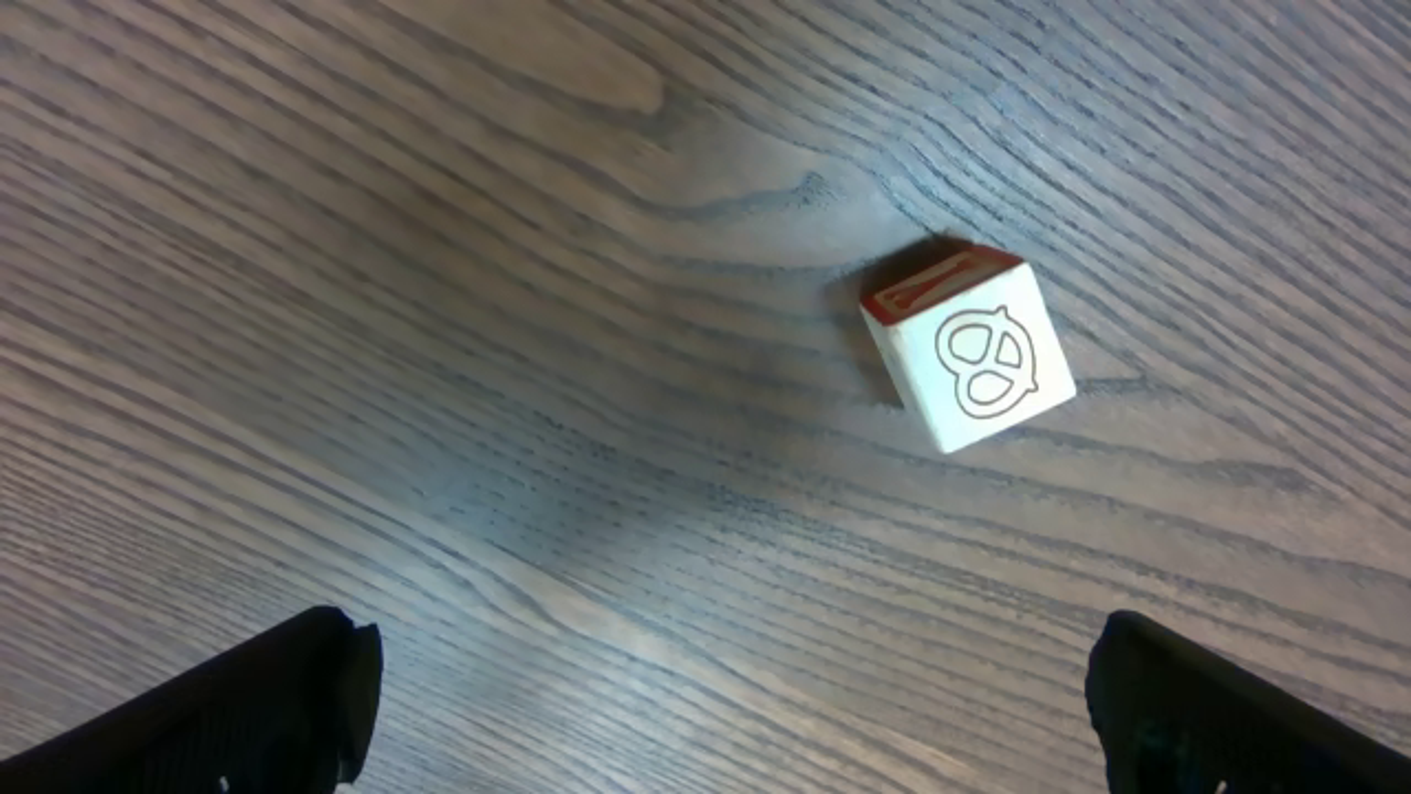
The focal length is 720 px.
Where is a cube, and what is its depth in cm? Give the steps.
Location: (962, 327)
Edges: (936, 265), (1007, 427)
Apparent size = sqrt((1007 - 936)^2 + (427 - 265)^2) = 177 px
Physical size ≈ 3.7 cm
Distance = focal length * physical size / apparent size = 720 * 3.7 / 177 = 15.1 cm
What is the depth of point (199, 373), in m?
0.174
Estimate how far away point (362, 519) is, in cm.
18.6
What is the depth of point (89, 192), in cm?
16.1
